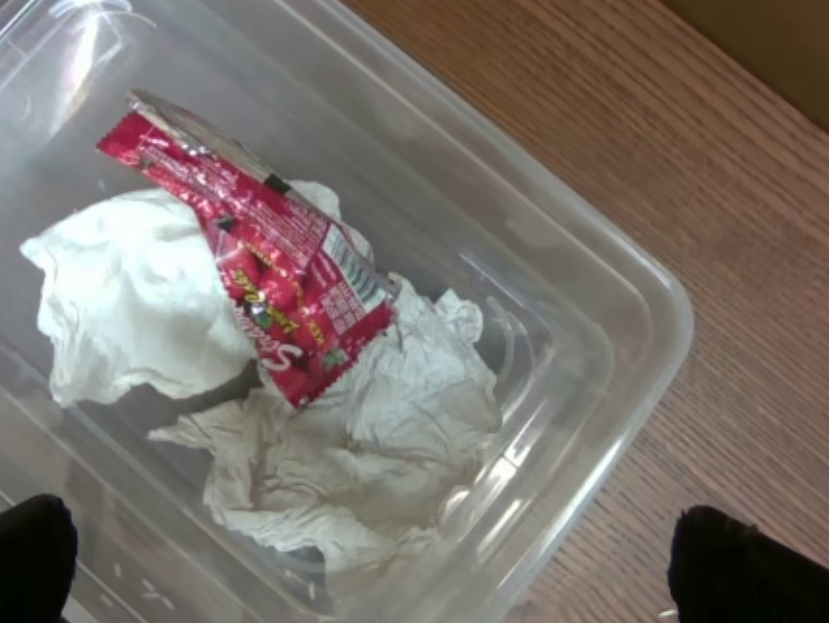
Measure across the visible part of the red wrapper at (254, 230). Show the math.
True size ≈ 12.5 cm
Edges: (158, 102), (353, 362)
Apparent size = √((353 − 158)² + (362 − 102)²) = 325 px
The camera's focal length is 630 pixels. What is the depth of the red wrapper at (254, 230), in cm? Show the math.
Distance = focal length × true size / apparent size = 630 × 12.5 / 325 = 24.2 cm
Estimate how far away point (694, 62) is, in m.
0.299
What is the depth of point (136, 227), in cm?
26.6
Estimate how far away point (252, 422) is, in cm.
26.2
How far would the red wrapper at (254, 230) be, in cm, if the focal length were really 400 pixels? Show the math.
Distance = focal length × true size / apparent size = 400 × 12.5 / 325 = 15.4 cm
